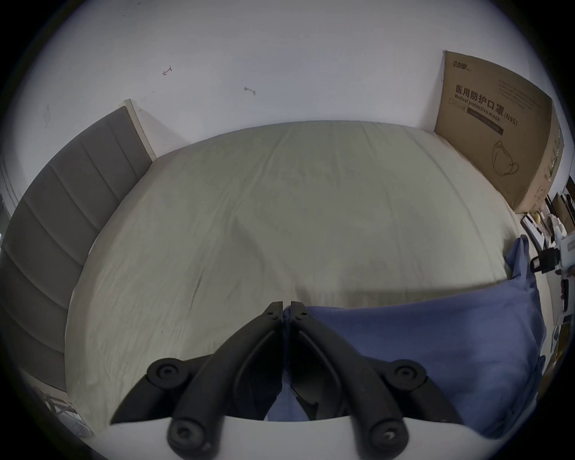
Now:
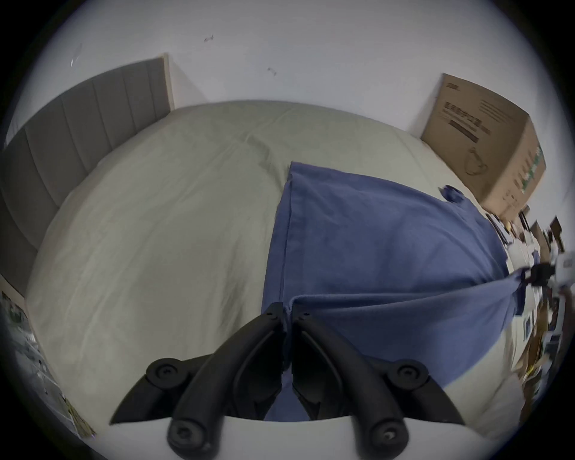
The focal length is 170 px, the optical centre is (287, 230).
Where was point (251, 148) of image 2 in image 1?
[239, 249]
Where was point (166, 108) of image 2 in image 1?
[145, 161]
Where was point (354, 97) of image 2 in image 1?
[353, 100]
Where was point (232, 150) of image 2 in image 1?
[215, 256]
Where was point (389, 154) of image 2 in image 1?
[421, 190]
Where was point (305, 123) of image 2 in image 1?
[305, 163]
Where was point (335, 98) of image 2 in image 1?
[332, 107]
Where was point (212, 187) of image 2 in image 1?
[205, 343]
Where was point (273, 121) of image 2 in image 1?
[263, 171]
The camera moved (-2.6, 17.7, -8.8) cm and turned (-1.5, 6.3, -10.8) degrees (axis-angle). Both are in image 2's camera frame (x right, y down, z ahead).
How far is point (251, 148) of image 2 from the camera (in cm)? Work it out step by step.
In image 1: (239, 249)
Lens distortion: too large to triangulate
Estimated depth ≈ 32.4 cm
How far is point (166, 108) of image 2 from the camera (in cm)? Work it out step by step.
In image 1: (145, 161)
Lens distortion: too large to triangulate
Estimated depth ≈ 60.8 cm
